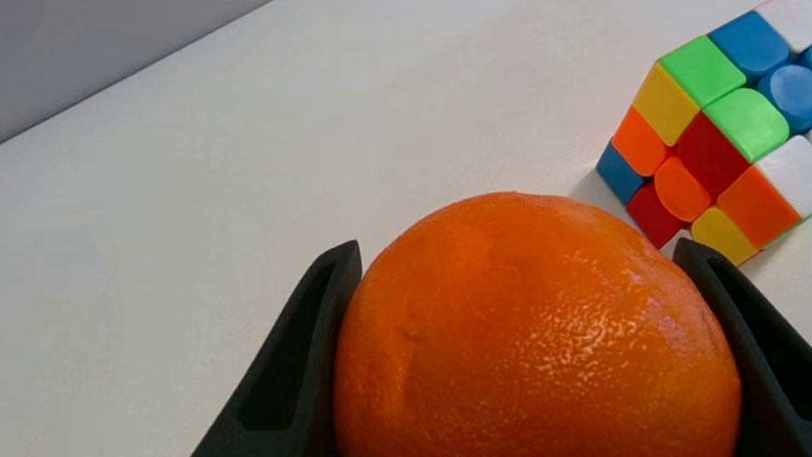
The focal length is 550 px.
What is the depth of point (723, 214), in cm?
15.2
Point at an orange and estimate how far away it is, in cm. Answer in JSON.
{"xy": [536, 402], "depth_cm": 6.9}
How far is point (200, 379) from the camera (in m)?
0.159
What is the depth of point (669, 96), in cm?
14.9
